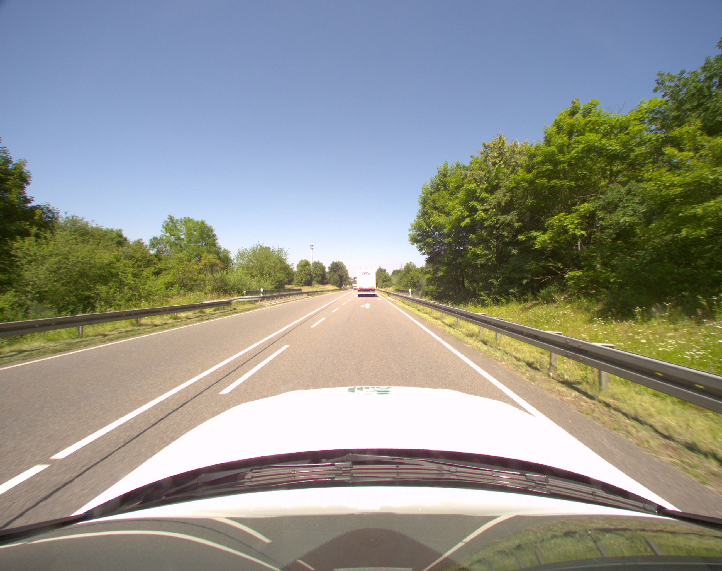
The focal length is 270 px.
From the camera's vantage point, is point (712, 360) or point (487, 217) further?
point (487, 217)

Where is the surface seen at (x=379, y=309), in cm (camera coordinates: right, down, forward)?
(87, 161, 1713)

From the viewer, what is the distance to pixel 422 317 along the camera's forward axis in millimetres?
12512

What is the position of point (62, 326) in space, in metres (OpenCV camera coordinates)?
(-7.76, 1.06, 6.91)

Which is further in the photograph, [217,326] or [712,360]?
[217,326]

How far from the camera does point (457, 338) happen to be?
752cm

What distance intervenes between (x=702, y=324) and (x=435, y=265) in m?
19.4

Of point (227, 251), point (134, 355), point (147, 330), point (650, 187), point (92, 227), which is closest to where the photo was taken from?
point (134, 355)

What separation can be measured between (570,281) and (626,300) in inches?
112

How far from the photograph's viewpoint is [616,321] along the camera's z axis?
7.89 metres

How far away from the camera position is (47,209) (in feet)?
48.3

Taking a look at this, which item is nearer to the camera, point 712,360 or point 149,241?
point 712,360

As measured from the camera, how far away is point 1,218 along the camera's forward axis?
40.6 feet

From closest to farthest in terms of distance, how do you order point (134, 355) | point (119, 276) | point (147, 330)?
point (134, 355) → point (147, 330) → point (119, 276)

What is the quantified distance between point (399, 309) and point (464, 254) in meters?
7.34

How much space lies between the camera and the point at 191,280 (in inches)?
914

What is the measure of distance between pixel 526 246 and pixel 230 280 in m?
22.3

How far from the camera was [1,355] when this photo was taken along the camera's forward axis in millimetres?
5726

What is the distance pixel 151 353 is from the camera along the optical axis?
20.6ft

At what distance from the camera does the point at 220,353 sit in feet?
20.6

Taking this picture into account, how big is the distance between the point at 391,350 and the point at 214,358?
3903 millimetres

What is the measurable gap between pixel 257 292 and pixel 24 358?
1774 centimetres

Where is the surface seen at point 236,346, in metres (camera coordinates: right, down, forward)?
(-3.29, 1.58, 6.84)
